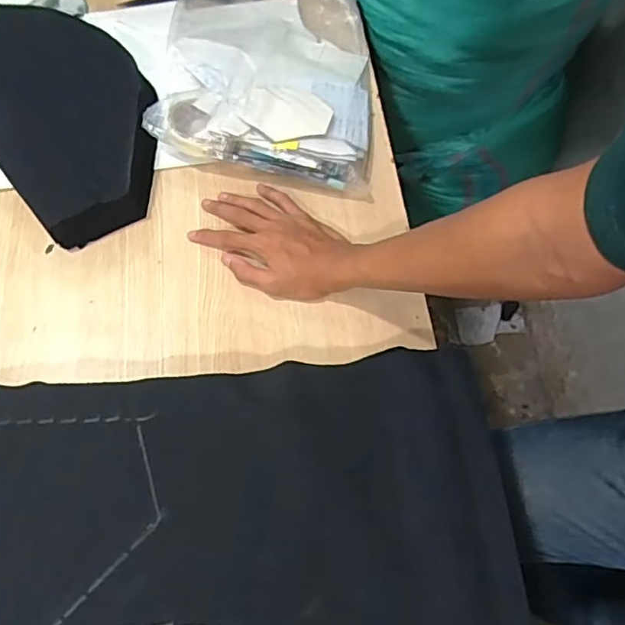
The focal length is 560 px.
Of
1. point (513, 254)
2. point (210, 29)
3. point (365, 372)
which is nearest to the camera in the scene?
point (513, 254)

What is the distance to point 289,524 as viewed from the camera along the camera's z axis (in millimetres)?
508

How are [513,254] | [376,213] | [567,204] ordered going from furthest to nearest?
1. [376,213]
2. [513,254]
3. [567,204]

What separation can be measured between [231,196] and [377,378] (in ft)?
0.947

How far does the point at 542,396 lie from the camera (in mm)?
1511

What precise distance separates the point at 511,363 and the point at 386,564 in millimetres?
1127

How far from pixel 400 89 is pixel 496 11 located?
219 mm

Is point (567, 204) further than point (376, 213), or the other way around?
point (376, 213)

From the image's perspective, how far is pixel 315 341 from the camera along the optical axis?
643 millimetres

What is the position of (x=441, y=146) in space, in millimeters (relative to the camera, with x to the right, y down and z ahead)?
(252, -341, 1205)

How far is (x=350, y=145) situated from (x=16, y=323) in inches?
17.95

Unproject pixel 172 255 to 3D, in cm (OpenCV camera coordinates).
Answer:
(-17.3, -7.0, 66.7)

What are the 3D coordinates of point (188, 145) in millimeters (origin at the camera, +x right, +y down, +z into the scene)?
(-158, -209, 686)

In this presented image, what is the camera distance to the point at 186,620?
1.546ft

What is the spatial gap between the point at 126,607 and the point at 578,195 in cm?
46.4

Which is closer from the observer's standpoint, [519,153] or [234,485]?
[234,485]

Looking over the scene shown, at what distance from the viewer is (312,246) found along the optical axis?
0.636m

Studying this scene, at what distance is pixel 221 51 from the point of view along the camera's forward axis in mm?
737

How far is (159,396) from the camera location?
540 mm

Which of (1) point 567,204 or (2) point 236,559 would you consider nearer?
(1) point 567,204

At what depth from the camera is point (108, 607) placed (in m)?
0.466

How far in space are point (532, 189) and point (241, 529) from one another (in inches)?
14.15

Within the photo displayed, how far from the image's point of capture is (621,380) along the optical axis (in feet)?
4.286
